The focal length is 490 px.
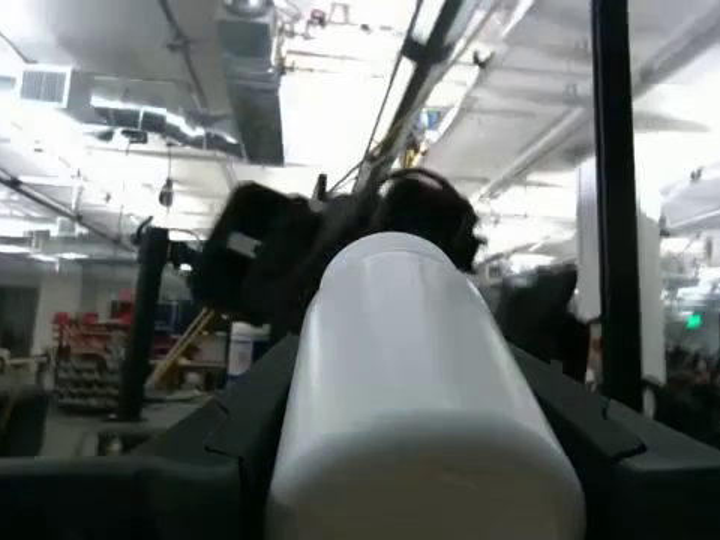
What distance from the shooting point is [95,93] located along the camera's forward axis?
11.377 feet

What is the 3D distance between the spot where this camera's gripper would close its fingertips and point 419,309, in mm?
29

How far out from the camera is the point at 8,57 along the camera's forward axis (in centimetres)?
336.6

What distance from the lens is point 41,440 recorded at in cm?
348.6

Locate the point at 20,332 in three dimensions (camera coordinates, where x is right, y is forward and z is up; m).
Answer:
(-3.067, 4.278, -0.562)

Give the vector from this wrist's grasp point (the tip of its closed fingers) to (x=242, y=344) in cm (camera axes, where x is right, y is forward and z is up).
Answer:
(-32.7, 119.7, -18.1)

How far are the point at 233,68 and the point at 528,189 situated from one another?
2.816 meters

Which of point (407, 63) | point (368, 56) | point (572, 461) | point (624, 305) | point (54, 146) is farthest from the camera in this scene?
point (54, 146)

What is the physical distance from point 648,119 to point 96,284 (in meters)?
4.884

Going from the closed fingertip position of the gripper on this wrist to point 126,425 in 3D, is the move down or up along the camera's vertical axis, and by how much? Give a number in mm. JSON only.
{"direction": "down", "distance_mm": 258}

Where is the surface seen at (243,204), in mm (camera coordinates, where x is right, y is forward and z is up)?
(-54, 226, 30)

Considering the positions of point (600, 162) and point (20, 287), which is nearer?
point (600, 162)

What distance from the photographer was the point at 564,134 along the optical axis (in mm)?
3779

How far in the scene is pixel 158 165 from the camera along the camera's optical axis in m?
4.608

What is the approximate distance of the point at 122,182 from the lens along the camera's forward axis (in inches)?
184.93

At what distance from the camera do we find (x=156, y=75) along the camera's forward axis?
11.413 feet

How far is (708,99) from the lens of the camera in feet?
11.235

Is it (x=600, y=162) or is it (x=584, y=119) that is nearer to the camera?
(x=600, y=162)

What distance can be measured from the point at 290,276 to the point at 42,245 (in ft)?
17.145

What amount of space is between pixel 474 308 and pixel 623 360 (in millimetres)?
531

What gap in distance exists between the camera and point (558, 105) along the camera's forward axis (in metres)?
3.620

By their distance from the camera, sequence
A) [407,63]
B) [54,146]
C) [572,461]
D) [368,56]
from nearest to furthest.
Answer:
[572,461]
[407,63]
[368,56]
[54,146]

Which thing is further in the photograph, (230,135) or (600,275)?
(230,135)

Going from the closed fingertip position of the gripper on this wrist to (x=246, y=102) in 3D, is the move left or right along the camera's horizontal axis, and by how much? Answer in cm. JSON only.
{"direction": "left", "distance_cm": 81.6}

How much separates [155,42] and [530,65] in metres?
2.522

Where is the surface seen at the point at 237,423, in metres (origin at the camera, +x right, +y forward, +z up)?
(-0.017, 0.066, -0.021)

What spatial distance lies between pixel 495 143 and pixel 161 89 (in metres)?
2.648
